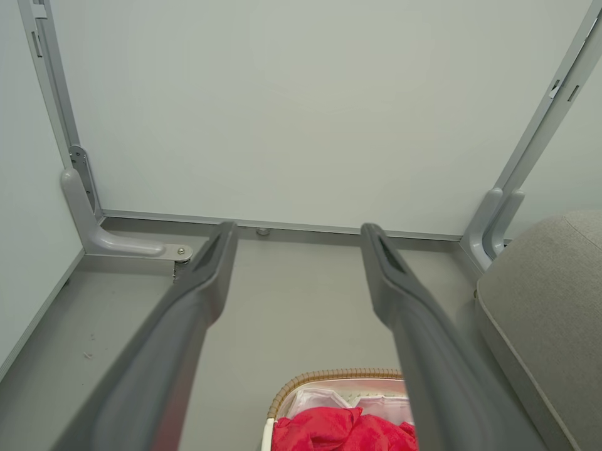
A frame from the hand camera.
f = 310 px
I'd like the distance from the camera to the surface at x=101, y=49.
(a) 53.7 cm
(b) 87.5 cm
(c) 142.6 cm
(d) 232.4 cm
a

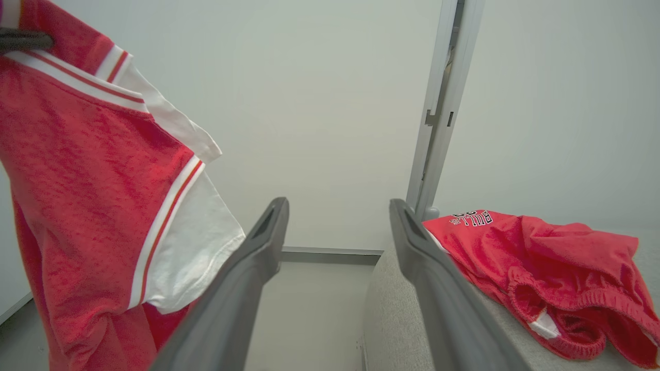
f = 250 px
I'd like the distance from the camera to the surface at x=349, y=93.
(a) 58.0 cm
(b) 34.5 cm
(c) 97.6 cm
a

